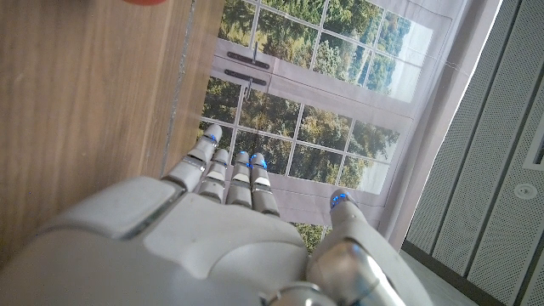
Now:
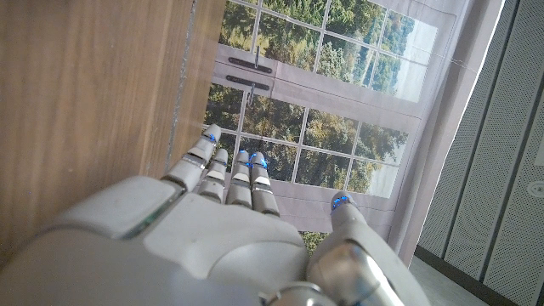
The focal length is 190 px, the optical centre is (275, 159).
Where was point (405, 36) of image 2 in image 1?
[401, 38]
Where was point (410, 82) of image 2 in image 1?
[404, 82]
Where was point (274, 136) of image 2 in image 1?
[269, 130]
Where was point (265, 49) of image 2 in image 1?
[263, 45]
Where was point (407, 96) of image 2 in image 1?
[400, 96]
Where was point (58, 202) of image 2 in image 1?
[73, 180]
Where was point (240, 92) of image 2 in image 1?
[238, 86]
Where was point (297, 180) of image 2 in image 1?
[290, 174]
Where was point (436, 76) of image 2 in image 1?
[430, 77]
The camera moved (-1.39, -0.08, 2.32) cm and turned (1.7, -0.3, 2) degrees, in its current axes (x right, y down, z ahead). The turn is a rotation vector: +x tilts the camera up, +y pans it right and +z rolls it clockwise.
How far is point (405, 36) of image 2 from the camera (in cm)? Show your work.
Same point in image 1: (401, 38)
Lens distortion: small, but non-square pixels can throw off triangulation
Depth by eye ≈ 62.5 cm
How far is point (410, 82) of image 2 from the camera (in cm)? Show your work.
Same point in image 1: (404, 82)
Lens distortion: small, but non-square pixels can throw off triangulation
Depth by eye ≈ 65.4 cm
